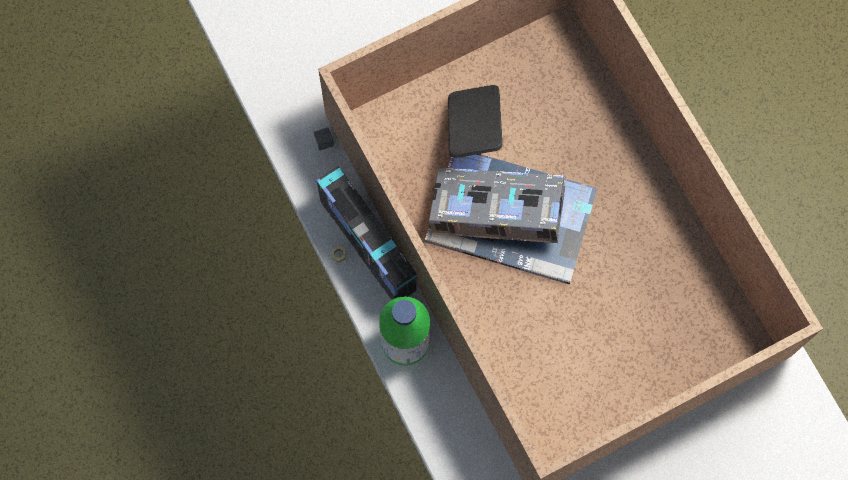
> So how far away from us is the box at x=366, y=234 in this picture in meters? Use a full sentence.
Along the camera's viewing axis, the box at x=366, y=234 is 2.02 metres out.
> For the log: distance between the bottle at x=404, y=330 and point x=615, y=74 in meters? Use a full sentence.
Point x=615, y=74 lies at a distance from the bottle at x=404, y=330 of about 0.52 metres.
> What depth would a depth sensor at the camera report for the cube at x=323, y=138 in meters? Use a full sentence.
The cube at x=323, y=138 appears at a camera distance of 2.14 metres.
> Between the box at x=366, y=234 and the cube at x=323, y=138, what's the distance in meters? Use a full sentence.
The distance separating the box at x=366, y=234 and the cube at x=323, y=138 is roughly 0.19 metres.
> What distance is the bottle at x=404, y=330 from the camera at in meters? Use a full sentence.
In this image, the depth of the bottle at x=404, y=330 is roughly 1.94 metres.
